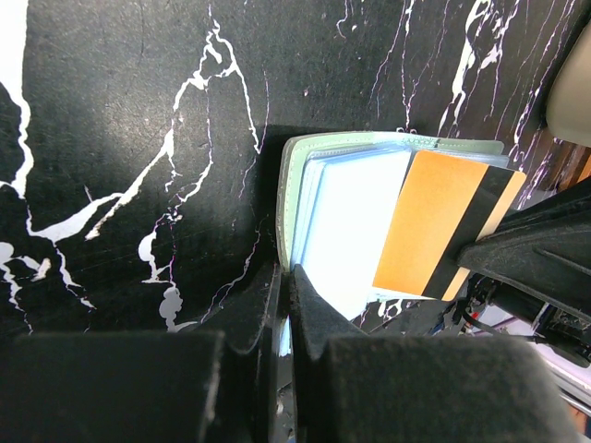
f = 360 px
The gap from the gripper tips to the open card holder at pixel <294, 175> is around 4.3 centimetres.
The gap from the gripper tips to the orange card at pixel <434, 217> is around 8.6 centimetres.
